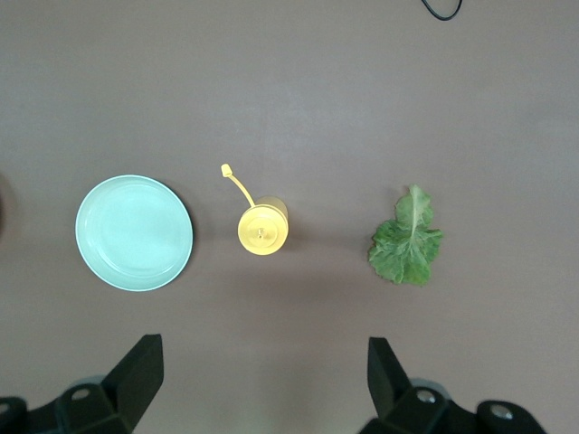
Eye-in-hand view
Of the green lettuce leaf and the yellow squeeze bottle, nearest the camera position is the yellow squeeze bottle.
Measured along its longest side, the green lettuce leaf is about 0.161 m.
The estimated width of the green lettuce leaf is 0.106 m.
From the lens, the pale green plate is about 0.600 m away.
